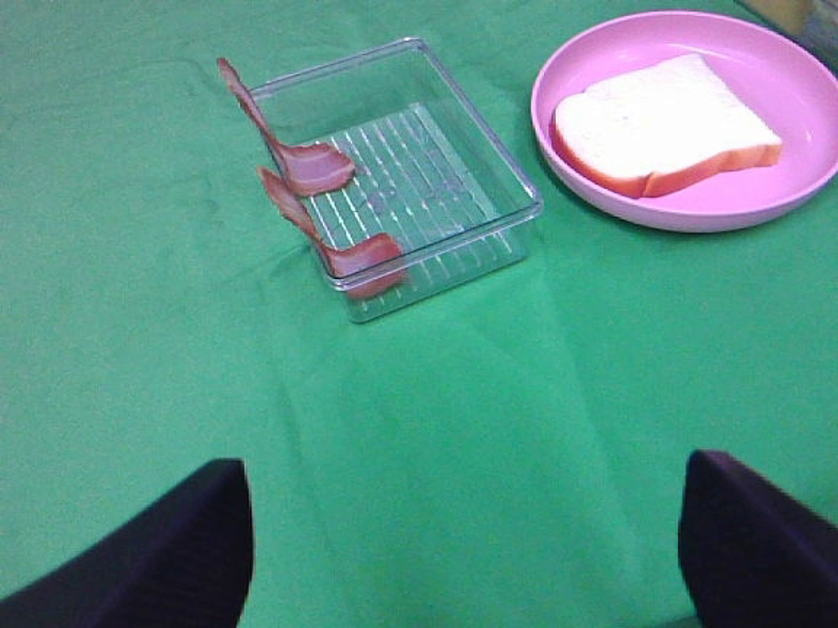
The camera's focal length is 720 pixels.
How wide is the bread slice from the gripper's point of view, in inches?
5.1 in

How far apart, point to point, are the pink plate at 780,80 and the bacon at 380,247, in inches?
12.4 in

Checking: how far is the pink plate from my camera right now, in inches?
20.6 in

